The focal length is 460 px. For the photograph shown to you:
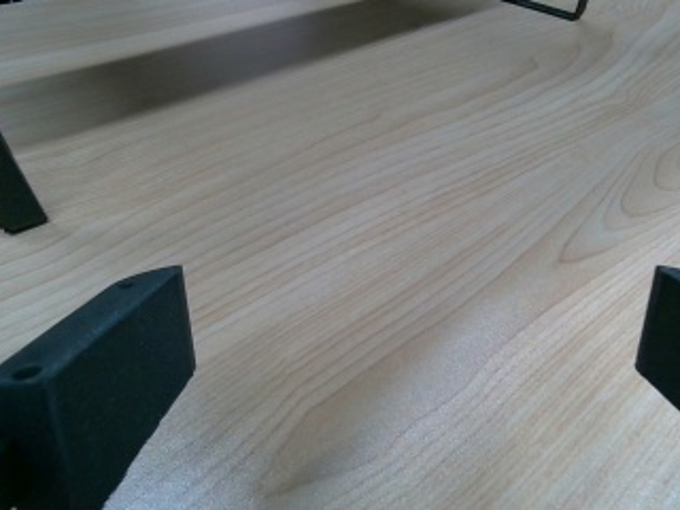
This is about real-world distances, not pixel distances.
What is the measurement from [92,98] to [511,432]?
35.1 cm

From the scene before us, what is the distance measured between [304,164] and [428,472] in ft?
0.623

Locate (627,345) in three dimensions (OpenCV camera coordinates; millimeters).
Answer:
(120, 38, 185)

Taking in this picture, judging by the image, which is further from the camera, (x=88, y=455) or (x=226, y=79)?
(x=226, y=79)

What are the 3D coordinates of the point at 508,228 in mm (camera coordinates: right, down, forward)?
(89, -14, 238)

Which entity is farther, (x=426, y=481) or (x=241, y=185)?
(x=241, y=185)

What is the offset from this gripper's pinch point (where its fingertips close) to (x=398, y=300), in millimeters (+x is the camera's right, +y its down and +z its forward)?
(10, 13, 92)

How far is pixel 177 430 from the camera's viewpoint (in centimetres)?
16.4

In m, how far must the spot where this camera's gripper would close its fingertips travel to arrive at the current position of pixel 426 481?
0.076

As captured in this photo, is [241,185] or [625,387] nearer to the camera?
[625,387]

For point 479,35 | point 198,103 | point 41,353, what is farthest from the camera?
point 479,35

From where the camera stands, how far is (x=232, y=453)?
0.517ft

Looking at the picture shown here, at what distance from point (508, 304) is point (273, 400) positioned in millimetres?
109

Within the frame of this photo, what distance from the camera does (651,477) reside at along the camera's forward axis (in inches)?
5.79

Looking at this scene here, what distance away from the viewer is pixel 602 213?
247 mm

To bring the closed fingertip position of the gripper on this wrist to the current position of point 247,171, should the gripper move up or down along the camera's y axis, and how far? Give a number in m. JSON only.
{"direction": "up", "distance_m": 0.057}

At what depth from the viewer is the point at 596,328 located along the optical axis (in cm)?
19.1

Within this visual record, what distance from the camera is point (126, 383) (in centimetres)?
7.4

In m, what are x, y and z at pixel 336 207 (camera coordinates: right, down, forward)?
(-0.001, -0.026, 0.252)

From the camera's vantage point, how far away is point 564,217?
24.4 cm

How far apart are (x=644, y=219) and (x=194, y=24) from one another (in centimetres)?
42.9

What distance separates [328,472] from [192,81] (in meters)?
0.316

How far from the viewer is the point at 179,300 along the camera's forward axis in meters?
0.092

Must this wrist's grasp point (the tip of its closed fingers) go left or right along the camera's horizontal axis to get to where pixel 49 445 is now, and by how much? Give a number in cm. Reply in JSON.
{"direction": "left", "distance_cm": 5.2}

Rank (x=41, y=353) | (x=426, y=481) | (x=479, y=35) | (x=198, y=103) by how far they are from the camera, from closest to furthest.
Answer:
(x=41, y=353)
(x=426, y=481)
(x=198, y=103)
(x=479, y=35)

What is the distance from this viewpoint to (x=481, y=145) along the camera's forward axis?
11.72 inches

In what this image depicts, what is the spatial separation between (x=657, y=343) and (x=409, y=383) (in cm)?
10.0
